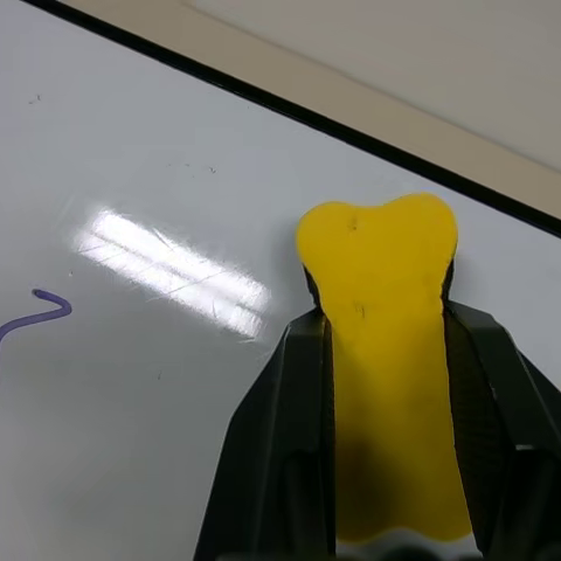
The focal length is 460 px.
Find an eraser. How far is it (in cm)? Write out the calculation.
Pixel: (381, 352)
Opposite edges: (374, 206), (403, 527)
Apparent size = sqrt((403 - 374)^2 + (527 - 206)^2) = 322 px
Physical size ≈ 6.8 cm
Depth = focal length * physical size / apparent size = 460 * 6.8 / 322 = 9.7 cm
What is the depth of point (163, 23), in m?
0.140
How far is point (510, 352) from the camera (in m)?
0.076
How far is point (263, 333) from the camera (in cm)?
11.8
